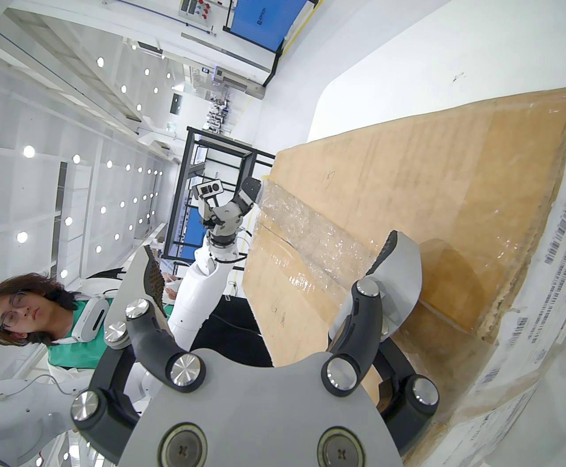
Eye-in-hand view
(1) Tell me how far into the scene the spot at <41, 220> sits, measured from the camera. Reply in plain English.
Solution: The spot at <41, 220> sits about 3.24 metres away.
(2) Guess how far the spot at <103, 205> is from the lens. Reply in plain English.
Solution: Looks like 4.61 metres.
(3) Tell me if the spot at <65, 118> is nearer to the camera than 2.5 metres.
Solution: No
(4) How much extra distance from the camera does the spot at <210, 250> have compared with the spot at <340, 226>? Reply in plain English.
Solution: Depth difference is 0.33 metres.
(5) Of the spot at <92, 249> and the spot at <73, 150>, which one is farther from the camera? Reply in plain English.
Solution: It would be the spot at <92, 249>.
(6) how far is the spot at <340, 226> from the spot at <210, 250> in real life
Reply in plain English.
Solution: My estimate is 0.39 metres.
